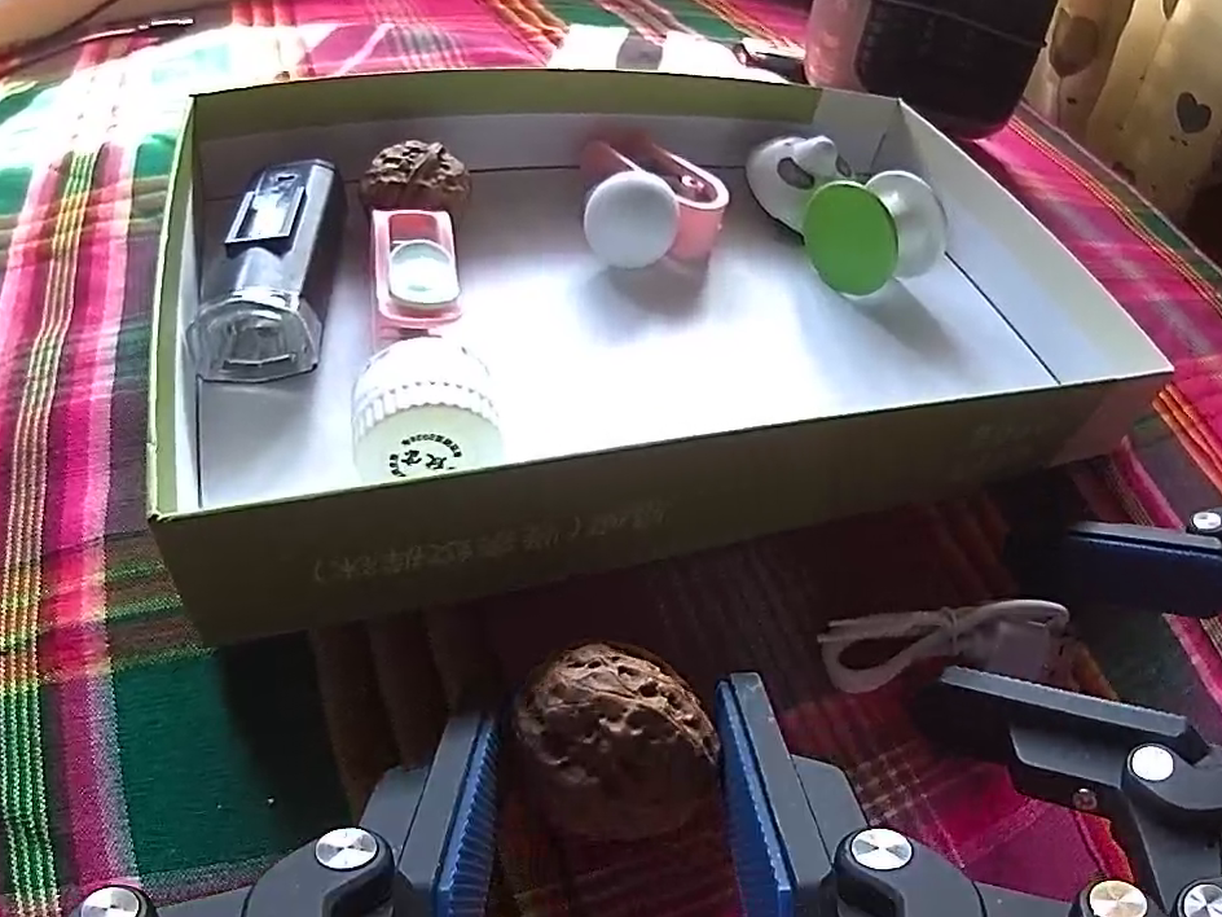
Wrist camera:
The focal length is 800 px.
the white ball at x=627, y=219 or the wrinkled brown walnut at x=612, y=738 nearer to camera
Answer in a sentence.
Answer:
Comparing the white ball at x=627, y=219 and the wrinkled brown walnut at x=612, y=738, the smaller distance from the camera belongs to the wrinkled brown walnut.
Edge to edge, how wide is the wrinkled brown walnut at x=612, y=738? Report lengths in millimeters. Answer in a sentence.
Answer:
The wrinkled brown walnut at x=612, y=738 has a width of 26 millimeters.
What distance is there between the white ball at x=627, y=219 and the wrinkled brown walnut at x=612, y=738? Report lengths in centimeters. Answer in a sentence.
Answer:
The vector from the white ball at x=627, y=219 to the wrinkled brown walnut at x=612, y=738 has a length of 13.8 centimeters.
